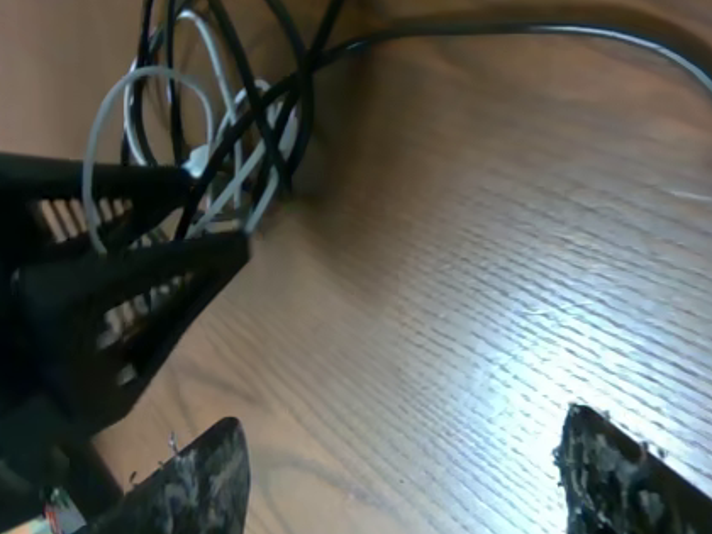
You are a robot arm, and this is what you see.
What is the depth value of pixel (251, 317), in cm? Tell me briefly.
From the viewpoint of this photo, pixel (251, 317) is 28.4 centimetres away.
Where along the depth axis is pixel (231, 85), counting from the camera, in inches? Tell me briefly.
Looking through the camera, pixel (231, 85) is about 10.4 inches away.
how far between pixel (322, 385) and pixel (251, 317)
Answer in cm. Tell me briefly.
In the real scene, pixel (322, 385) and pixel (251, 317) are separated by 5.7 centimetres, point to point.
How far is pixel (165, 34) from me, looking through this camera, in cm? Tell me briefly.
The estimated depth of pixel (165, 34) from the camera is 29.0 centimetres.
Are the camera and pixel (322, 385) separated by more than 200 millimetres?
Yes.
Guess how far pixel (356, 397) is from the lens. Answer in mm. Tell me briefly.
In this image, the depth of pixel (356, 397) is roughly 238 millimetres.
